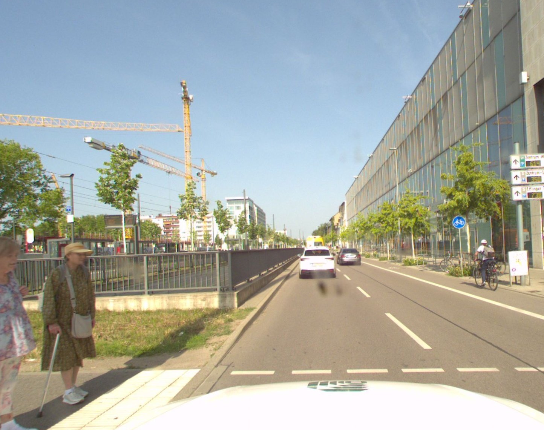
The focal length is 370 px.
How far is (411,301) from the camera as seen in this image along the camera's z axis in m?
10.1

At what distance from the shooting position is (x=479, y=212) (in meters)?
16.8

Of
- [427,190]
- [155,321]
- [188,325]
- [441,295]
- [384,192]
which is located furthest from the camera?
[384,192]

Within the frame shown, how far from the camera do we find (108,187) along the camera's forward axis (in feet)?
62.6

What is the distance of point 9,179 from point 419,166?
52.0 m

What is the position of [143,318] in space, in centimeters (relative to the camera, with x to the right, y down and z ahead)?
(-285, 237, 888)

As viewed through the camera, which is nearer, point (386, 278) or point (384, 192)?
point (386, 278)

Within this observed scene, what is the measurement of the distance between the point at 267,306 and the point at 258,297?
1042 mm

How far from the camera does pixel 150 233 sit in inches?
2349

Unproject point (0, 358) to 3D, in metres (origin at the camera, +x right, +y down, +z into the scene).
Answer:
(-2.04, 1.10, 3.14)

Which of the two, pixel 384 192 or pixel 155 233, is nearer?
pixel 384 192

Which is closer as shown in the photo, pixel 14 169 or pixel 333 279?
pixel 333 279

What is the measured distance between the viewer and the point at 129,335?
7.00m

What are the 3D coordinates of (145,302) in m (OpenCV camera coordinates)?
(-2.91, 2.09, 9.23)

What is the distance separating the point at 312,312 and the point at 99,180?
46.1 feet

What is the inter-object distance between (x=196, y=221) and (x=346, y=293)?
60.6ft

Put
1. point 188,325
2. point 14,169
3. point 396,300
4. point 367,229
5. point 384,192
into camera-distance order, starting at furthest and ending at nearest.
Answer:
point 14,169, point 384,192, point 367,229, point 396,300, point 188,325

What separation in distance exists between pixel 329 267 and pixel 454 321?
32.4ft

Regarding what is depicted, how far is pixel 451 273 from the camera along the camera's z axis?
1737 cm

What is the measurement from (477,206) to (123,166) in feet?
55.9

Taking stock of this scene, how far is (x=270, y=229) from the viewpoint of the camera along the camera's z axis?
78.8m

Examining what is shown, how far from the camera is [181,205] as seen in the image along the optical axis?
1138 inches

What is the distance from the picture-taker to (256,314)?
8.52 m
